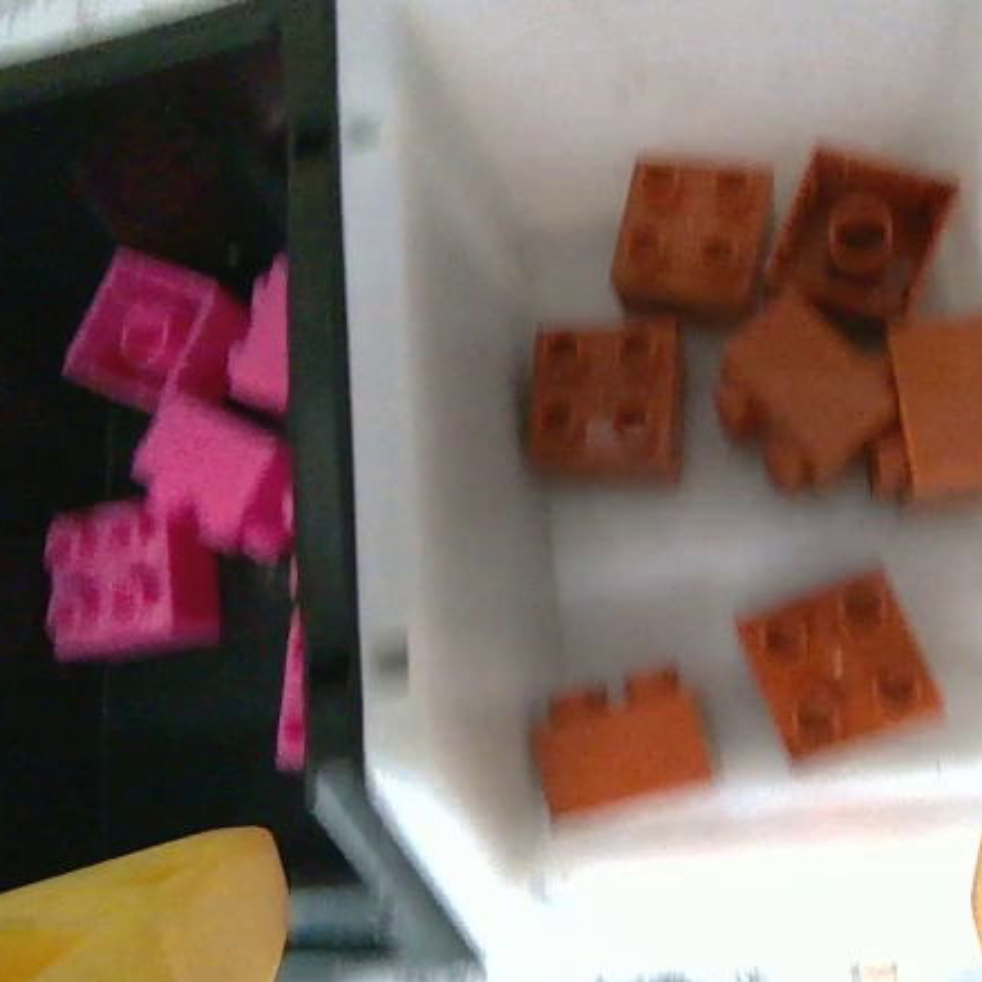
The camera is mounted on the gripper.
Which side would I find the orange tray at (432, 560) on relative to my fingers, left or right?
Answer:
Left.
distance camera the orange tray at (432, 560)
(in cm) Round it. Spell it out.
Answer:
Thirteen centimetres.
